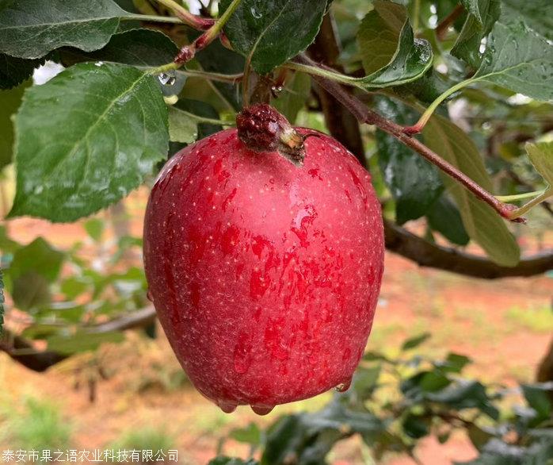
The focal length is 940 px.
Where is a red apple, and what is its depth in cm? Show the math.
Pixel: (265, 267)
Opposite edges: (234, 131), (277, 402)
Apparent span = sqrt((277 - 234)^2 + (402 - 131)^2) = 274 px
Real span ≈ 9.3 cm
Distance = focal length * real span / apparent span = 940 * 9.3 / 274 = 31.9 cm
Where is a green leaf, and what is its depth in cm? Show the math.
Pixel: (87, 140)
Opposite edges: (11, 216), (150, 76)
Apparent span = sqrt((150 - 11)^2 + (216 - 76)^2) = 197 px
Real span ≈ 5.5 cm
Distance = focal length * real span / apparent span = 940 * 5.5 / 197 = 26.2 cm
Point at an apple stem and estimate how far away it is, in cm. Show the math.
Pixel: (270, 132)
Opposite edges: (238, 113), (304, 155)
Apparent span = sqrt((304 - 238)^2 + (155 - 113)^2) = 78 px
Real span ≈ 2.5 cm
Distance = focal length * real span / apparent span = 940 * 2.5 / 78 = 30.1 cm
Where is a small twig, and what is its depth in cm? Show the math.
Pixel: (409, 140)
Opposite edges: (296, 58), (523, 221)
Apparent span = sqrt((523 - 296)^2 + (221 - 58)^2) = 279 px
Real span ≈ 9.3 cm
Distance = focal length * real span / apparent span = 940 * 9.3 / 279 = 31.3 cm
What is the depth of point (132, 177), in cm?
26.7
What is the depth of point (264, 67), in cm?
29.8
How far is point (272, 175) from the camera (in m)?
0.310
